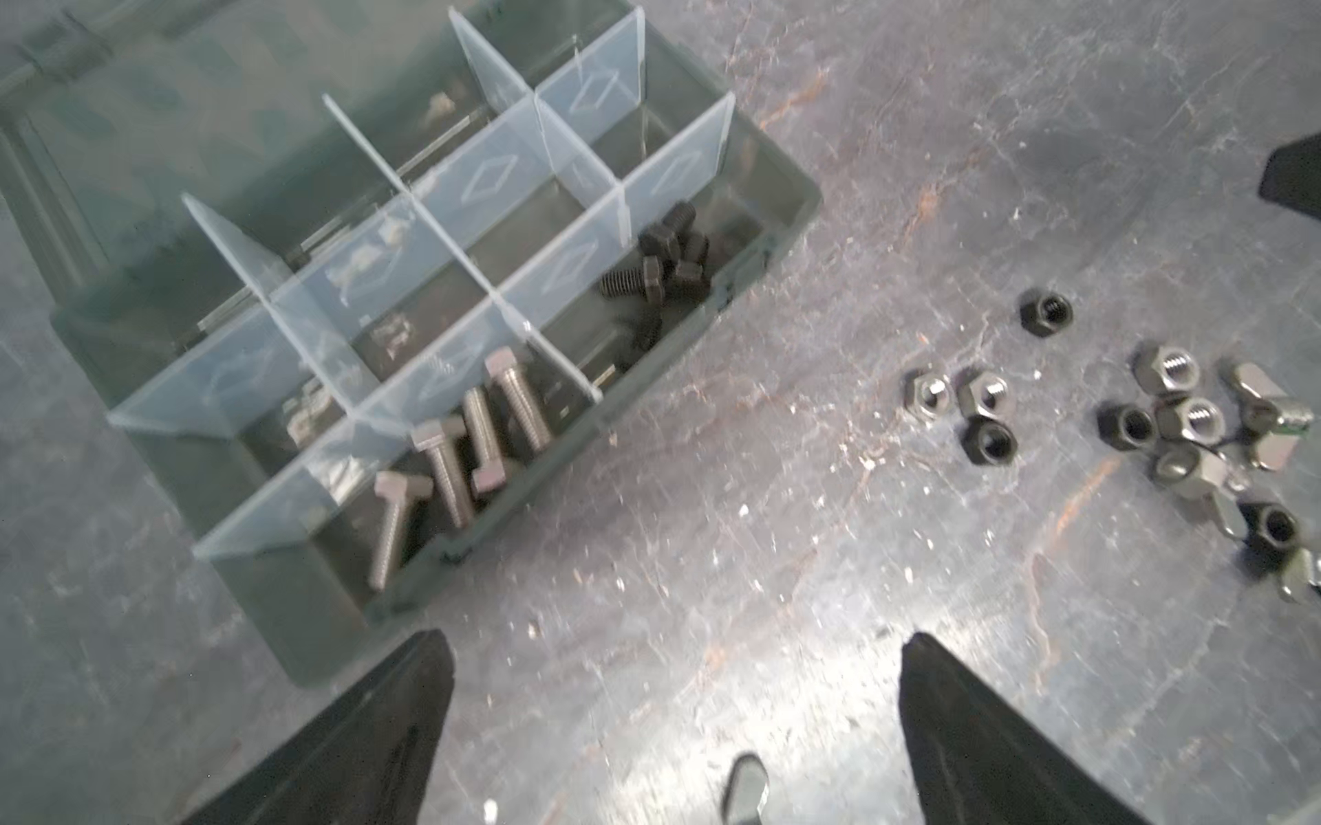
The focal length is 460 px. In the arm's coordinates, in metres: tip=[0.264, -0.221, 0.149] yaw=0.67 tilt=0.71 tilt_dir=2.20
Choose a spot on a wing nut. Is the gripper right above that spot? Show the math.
Wing nut: at (747, 786)
Going straight down, the gripper lands at: (655, 580)
Error right in the picture ≈ 0.042 m
Error up in the picture ≈ -0.084 m
Picture right, in the arm's axes = (cos(yaw), sin(yaw)) = (cos(0.67), sin(0.67)) = (0.784, 0.621)
Picture up, in the arm's axes = (-sin(yaw), cos(yaw)) = (-0.621, 0.784)
Move = error right × picture right + error up × picture up = 0.042 × (0.784, 0.621) + (-0.084) × (-0.621, 0.784) = (0.085, -0.040) m
New position = tip + move = (0.264, -0.221) + (0.085, -0.040) = (0.349, -0.261) m
Length of the move = √(0.085² + (-0.040)²) = 0.094 m
Lined up (within 0.02 m)? 0.094 ≥ 0.02, so no
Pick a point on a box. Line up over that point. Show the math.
Box: at (800, 207)
Going straight down, the gripper lands at: (655, 580)
Error right in the picture ≈ 0.073 m
Error up in the picture ≈ 0.171 m
Picture right, in the arm's axes = (cos(yaw), sin(yaw)) = (cos(0.67), sin(0.67)) = (0.784, 0.621)
Picture up, in the arm's axes = (-sin(yaw), cos(yaw)) = (-0.621, 0.784)
Move = error right × picture right + error up × picture up = 0.073 × (0.784, 0.621) + 0.171 × (-0.621, 0.784) = (-0.049, 0.179) m
New position = tip + move = (0.264, -0.221) + (-0.049, 0.179) = (0.215, -0.042) m
Length of the move = √((-0.049)² + 0.179²) = 0.186 m
Lined up before moving (within 0.02 m)? 0.186 ≥ 0.02, so no
